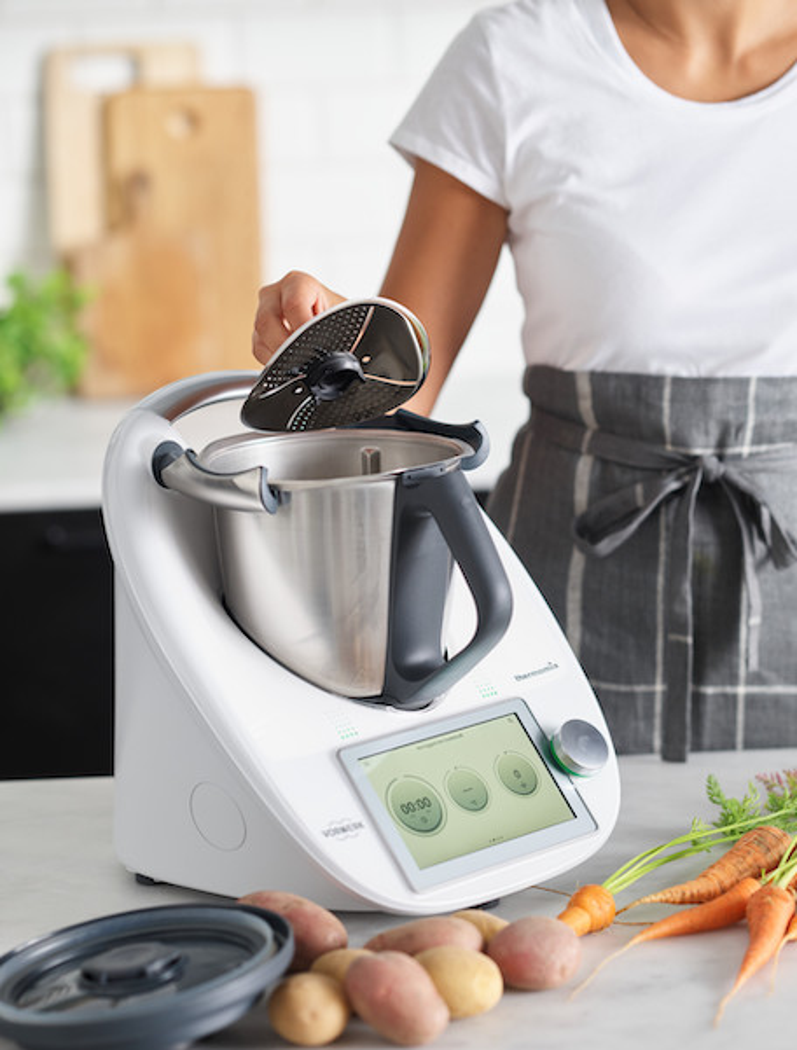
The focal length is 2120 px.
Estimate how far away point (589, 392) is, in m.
1.948
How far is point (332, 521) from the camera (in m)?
1.355
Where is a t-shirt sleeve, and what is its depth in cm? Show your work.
Pixel: (460, 117)
Opposite edges: (458, 35), (465, 184)
Apparent size = sqrt((465 - 458)^2 + (184 - 35)^2) = 149 px
Actual size: about 13.7 cm
Distance from the camera = focal length * actual size / apparent size = 2120 * 13.7 / 149 = 194.9 cm
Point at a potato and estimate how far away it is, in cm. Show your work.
Pixel: (427, 935)
Opposite edges: (366, 942), (479, 932)
Apparent size = sqrt((479 - 366)^2 + (942 - 932)^2) = 113 px
Actual size: about 6.8 cm
Distance from the camera = focal length * actual size / apparent size = 2120 * 6.8 / 113 = 127.6 cm
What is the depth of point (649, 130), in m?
1.914
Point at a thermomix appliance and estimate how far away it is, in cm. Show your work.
Pixel: (334, 647)
Opposite edges: (219, 374), (450, 909)
Apparent size = sqrt((450 - 219)^2 + (909 - 374)^2) = 583 px
Actual size: about 38.5 cm
Distance from the camera = focal length * actual size / apparent size = 2120 * 38.5 / 583 = 140.0 cm
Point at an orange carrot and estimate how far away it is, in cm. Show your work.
Pixel: (693, 919)
Opposite edges: (574, 991), (759, 888)
Apparent size = sqrt((759 - 574)^2 + (991 - 888)^2) = 212 px
Actual size: about 13.5 cm
Distance from the camera = focal length * actual size / apparent size = 2120 * 13.5 / 212 = 135.0 cm
